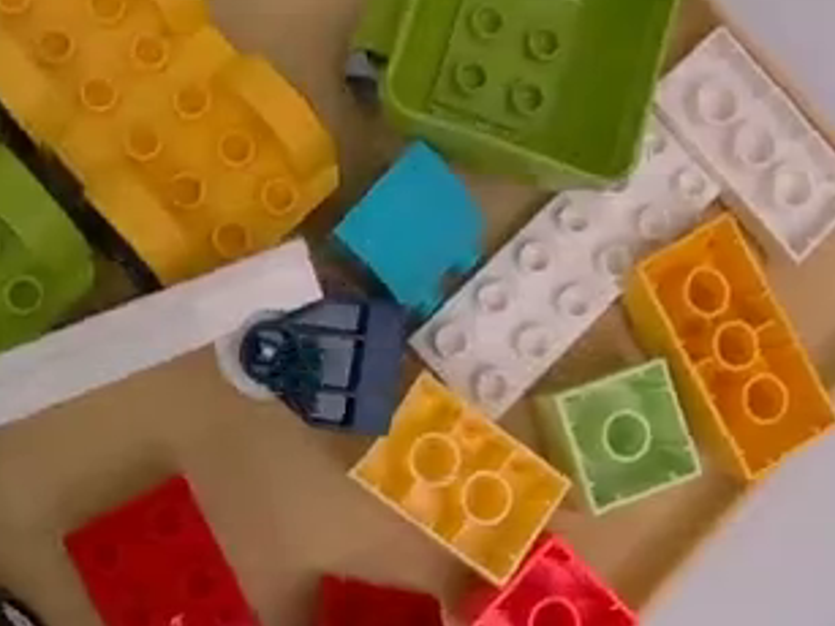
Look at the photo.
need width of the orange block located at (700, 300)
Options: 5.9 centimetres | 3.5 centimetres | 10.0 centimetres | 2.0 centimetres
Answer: 3.5 centimetres
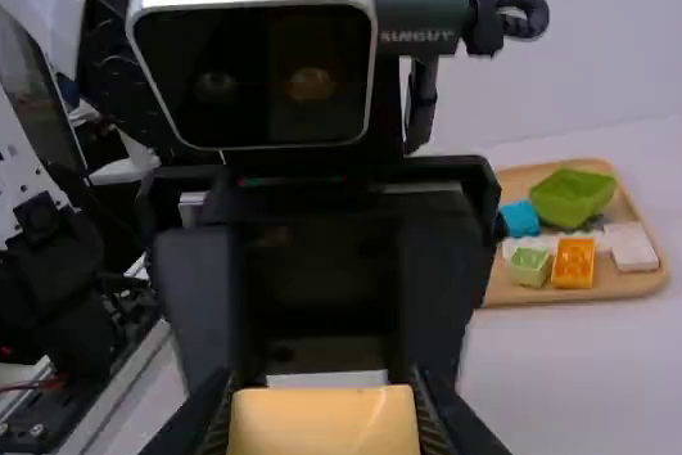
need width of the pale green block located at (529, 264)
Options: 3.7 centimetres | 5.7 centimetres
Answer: 3.7 centimetres
